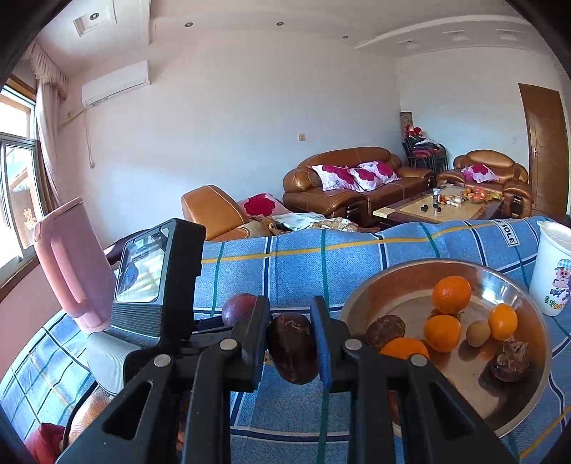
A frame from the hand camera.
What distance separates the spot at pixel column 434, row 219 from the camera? 1.16 m
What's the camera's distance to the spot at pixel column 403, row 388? 0.06 m
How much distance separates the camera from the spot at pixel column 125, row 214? 1.87 m
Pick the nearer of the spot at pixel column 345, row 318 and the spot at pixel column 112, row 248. the spot at pixel column 345, row 318
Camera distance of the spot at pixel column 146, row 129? 1.73 m
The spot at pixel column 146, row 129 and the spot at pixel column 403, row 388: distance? 2.62 m
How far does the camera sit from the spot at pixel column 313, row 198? 2.17 m
